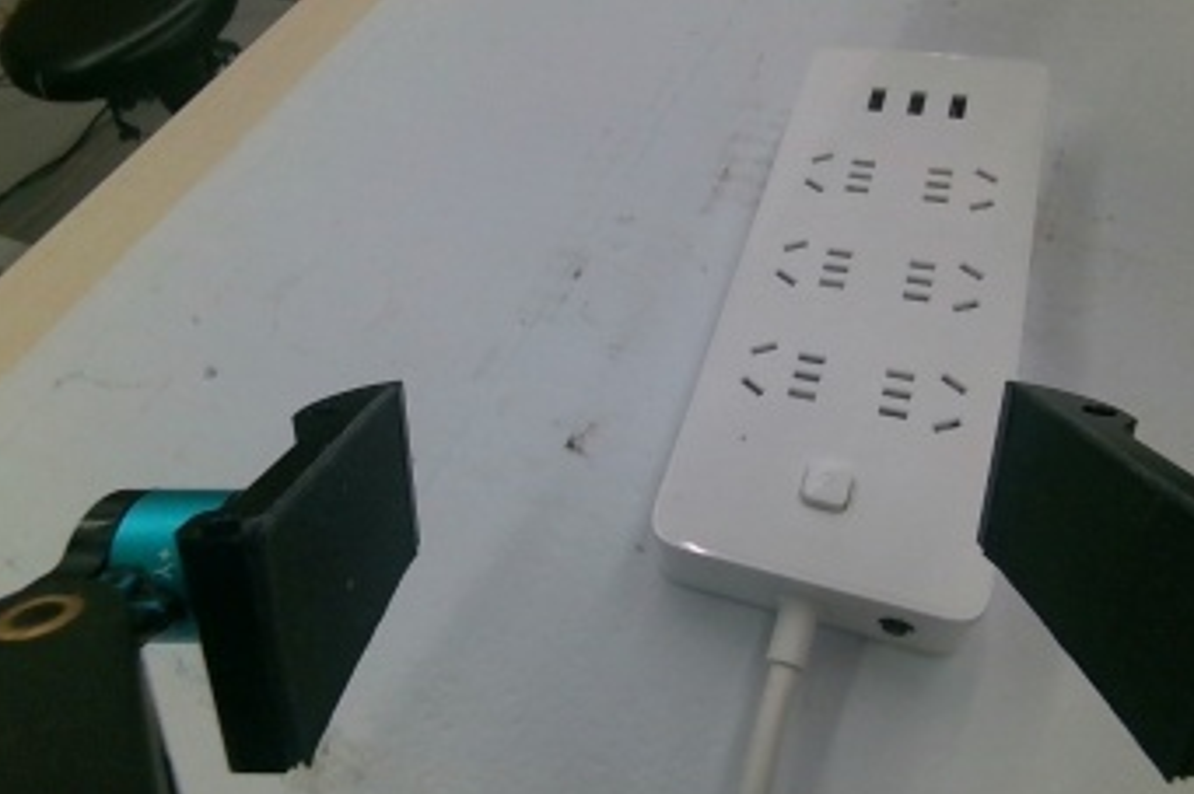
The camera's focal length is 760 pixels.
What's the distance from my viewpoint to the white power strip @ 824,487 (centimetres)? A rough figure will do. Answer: Approximately 20 centimetres.
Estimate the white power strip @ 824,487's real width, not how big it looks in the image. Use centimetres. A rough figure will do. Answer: Approximately 9 centimetres.
